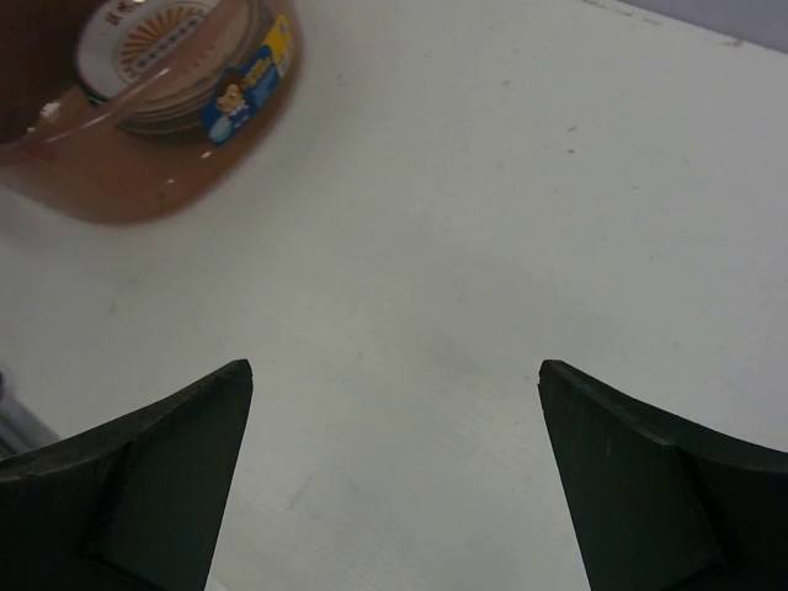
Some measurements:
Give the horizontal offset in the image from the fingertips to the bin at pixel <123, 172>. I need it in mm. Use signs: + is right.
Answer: -240
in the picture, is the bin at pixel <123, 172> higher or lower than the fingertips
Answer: higher
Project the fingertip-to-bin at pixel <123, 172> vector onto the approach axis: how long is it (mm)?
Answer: 287
